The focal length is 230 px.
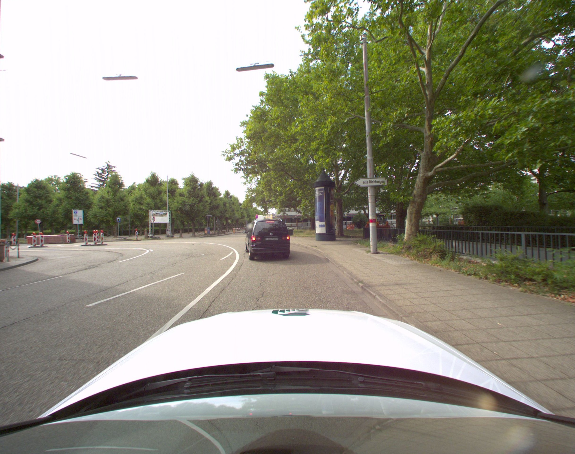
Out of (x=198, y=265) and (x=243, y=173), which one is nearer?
(x=198, y=265)

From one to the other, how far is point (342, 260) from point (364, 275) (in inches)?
89.2

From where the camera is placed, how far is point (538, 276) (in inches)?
163

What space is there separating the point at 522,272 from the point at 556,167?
1174 centimetres

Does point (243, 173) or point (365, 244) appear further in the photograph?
point (243, 173)

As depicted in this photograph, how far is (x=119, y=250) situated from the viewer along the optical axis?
1690 cm

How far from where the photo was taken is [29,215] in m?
36.8

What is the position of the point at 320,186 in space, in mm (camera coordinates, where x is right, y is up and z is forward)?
(2479, 3006, 16975)

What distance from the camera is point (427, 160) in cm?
855

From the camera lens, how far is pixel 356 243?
542 inches

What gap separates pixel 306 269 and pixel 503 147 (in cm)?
574

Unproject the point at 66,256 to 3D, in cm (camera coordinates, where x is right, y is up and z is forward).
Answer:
(-1429, -183, 1482)

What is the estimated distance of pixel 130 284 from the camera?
6.12 m

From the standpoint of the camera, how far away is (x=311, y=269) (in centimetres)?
748

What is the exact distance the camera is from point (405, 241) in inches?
353

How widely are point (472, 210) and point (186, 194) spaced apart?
33.5m

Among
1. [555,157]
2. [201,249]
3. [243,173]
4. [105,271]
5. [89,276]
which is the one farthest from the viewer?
[243,173]

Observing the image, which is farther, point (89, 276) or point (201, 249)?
point (201, 249)

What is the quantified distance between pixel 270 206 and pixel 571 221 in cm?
3699

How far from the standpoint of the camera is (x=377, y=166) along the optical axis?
43.2ft

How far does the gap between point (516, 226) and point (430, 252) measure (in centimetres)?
750

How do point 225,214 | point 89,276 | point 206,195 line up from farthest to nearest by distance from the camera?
point 225,214 > point 206,195 > point 89,276

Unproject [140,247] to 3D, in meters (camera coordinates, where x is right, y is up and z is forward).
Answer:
(-12.60, -1.70, 19.65)
